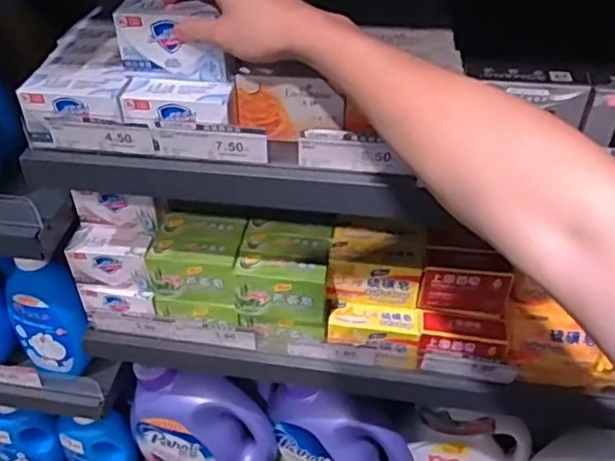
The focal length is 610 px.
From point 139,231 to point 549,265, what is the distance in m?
0.488

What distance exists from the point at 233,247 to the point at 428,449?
45.1 centimetres

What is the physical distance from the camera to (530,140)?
336 millimetres

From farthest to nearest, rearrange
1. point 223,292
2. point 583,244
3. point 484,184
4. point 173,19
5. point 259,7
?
point 223,292
point 173,19
point 259,7
point 484,184
point 583,244

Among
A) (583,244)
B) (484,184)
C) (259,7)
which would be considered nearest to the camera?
(583,244)

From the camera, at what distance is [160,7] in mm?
526

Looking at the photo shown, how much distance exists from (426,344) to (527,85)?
29.0cm

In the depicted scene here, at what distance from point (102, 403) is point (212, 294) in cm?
29.5

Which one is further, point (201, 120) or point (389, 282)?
point (389, 282)

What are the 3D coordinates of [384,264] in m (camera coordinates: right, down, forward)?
(0.082, 0.037, 0.668)

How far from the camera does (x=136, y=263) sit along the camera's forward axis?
682mm

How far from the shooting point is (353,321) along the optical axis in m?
0.682

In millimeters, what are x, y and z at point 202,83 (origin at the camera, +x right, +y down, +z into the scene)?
(-94, -133, 542)

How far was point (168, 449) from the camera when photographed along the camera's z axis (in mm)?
922

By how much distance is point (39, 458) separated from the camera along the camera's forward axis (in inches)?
39.88

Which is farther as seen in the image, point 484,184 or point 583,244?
point 484,184

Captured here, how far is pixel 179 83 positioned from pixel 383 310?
0.337m

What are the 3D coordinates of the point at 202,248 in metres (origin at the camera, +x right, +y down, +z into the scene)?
(-0.118, 0.020, 0.679)

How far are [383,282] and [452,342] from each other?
0.097 meters

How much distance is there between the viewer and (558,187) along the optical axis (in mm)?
323

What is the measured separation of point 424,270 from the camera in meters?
0.672

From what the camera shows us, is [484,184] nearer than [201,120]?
Yes

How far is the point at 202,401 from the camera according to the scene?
2.817 feet
